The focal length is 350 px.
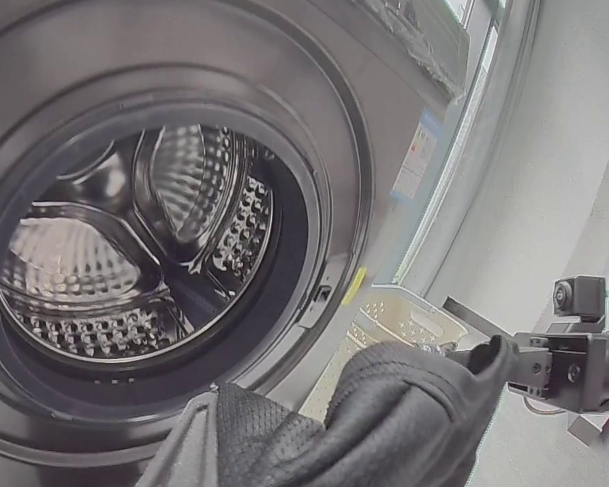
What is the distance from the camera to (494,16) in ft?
6.220

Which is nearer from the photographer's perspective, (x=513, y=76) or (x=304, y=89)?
(x=304, y=89)

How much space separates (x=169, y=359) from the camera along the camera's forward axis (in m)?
0.390

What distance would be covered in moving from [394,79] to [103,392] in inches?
16.99

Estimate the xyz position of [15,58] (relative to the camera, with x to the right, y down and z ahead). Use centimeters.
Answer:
(-14.9, -9.8, 13.0)

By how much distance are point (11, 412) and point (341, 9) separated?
0.437 m

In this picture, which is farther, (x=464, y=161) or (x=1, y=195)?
(x=464, y=161)

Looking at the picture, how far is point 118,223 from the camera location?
1.643ft

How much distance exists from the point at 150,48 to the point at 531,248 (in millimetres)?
2490

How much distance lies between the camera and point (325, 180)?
34.6cm

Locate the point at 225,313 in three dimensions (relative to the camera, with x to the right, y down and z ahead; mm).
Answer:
(-97, 90, 439)

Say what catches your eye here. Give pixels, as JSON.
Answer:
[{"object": "cloth", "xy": [370, 424]}]

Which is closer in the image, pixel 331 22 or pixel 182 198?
pixel 331 22

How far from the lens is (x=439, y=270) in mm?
2345

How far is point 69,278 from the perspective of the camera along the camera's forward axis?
476mm

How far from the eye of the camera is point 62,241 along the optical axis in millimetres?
450

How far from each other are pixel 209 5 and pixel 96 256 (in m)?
0.453

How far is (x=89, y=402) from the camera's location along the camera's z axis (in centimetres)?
27.5
